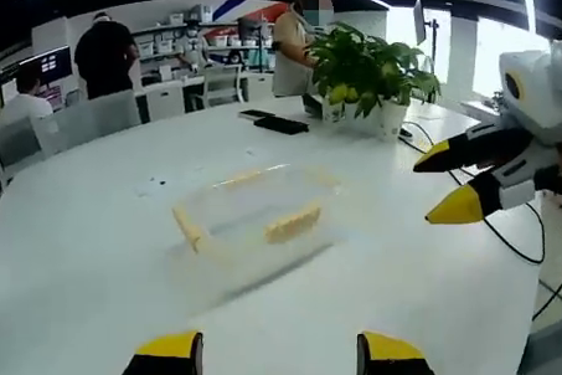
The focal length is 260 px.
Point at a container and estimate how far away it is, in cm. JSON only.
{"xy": [231, 220], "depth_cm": 35.3}
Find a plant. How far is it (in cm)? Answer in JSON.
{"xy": [361, 67], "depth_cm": 57.8}
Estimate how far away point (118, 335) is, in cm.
19.9
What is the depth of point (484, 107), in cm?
274.3
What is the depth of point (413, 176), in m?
0.491
